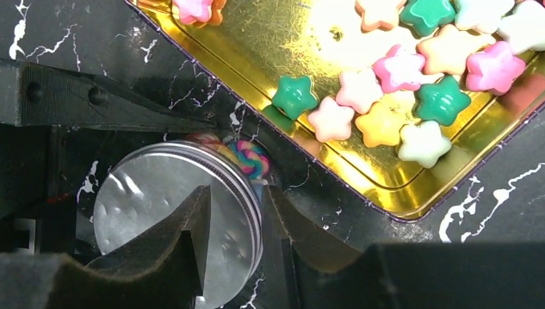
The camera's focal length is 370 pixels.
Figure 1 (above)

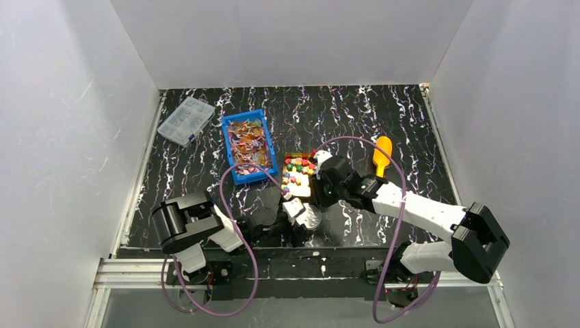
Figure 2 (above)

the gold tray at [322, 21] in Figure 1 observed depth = 20 cm
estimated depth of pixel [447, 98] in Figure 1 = 18 cm
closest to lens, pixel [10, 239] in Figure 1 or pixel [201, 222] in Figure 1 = pixel [201, 222] in Figure 1
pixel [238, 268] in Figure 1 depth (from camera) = 17 cm
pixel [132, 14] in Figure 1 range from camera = 22 cm
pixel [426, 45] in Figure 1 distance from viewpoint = 18 cm
